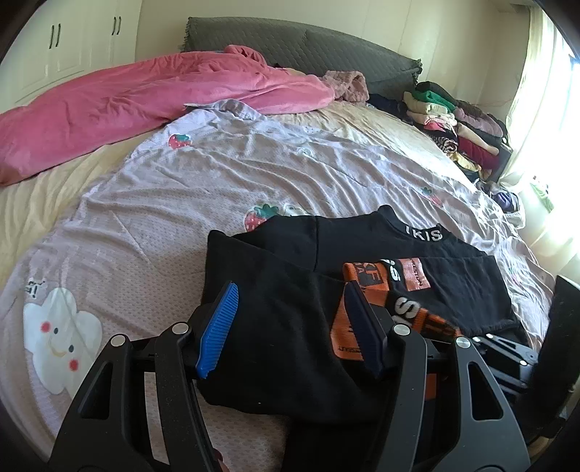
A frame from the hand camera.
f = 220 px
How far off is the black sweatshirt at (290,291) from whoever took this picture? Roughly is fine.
19 cm.
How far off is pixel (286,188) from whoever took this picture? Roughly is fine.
32 cm.
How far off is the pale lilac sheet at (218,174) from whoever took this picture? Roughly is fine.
33 cm.
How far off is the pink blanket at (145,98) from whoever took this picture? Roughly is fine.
45 cm.
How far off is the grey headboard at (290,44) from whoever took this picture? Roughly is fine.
139 cm.
